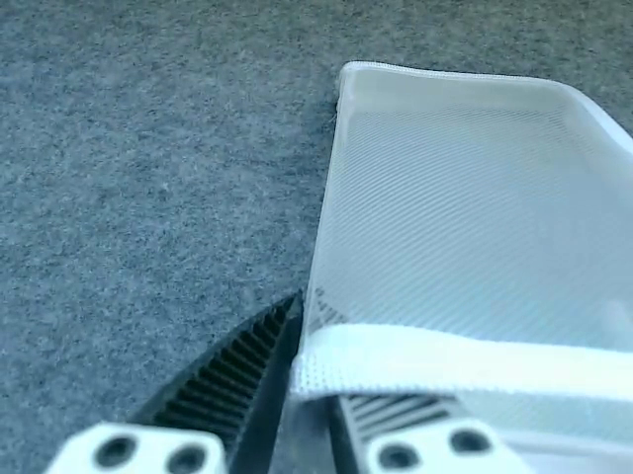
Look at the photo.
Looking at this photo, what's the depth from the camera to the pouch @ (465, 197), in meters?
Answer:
about 0.214 m
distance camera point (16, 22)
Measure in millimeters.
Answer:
about 342 mm
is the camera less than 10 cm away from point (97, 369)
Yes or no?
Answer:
no
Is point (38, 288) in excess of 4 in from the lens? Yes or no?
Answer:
yes
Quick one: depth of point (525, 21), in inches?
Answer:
about 12.0 in
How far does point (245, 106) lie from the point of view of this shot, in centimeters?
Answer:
about 27.8 cm
